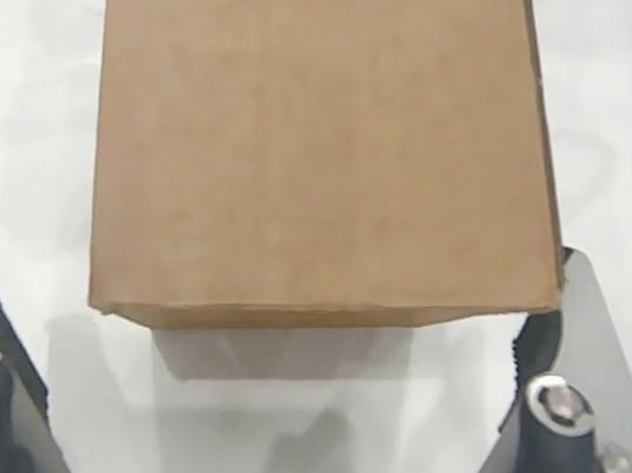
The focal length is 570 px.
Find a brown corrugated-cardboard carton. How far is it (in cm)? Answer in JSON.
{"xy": [326, 141], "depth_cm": 9.9}
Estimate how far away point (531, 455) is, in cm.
7.7
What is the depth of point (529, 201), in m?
0.097
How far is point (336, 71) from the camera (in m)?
0.102
